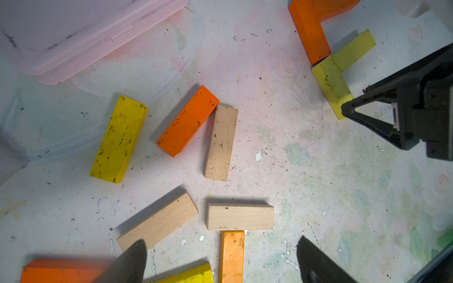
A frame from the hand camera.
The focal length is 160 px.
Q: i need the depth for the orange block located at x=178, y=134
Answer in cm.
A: 18.9 cm
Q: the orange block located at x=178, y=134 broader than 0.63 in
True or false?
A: true
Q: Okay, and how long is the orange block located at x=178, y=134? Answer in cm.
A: 8.6 cm
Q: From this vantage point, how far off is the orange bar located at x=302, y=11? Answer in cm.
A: 22.8 cm
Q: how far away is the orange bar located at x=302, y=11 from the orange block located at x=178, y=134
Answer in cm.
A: 24.1 cm
